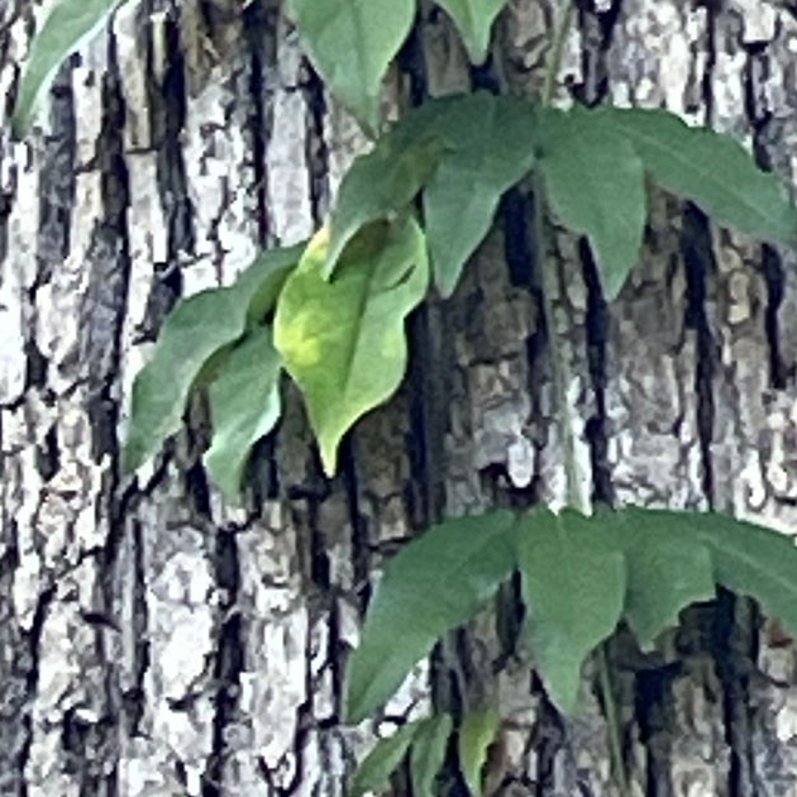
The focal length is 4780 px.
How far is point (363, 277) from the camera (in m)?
1.870
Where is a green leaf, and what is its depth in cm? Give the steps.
Location: (349, 325)
Opposite edges: (320, 462), (383, 225)
Apparent size = √((383 − 320)² + (462 − 225)²) = 245 px
Actual size ≈ 9.5 cm
Depth = focal length × actual size / apparent size = 4780 × 9.5 / 245 = 185.3 cm
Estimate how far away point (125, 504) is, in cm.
193.1
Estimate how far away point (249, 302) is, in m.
1.895
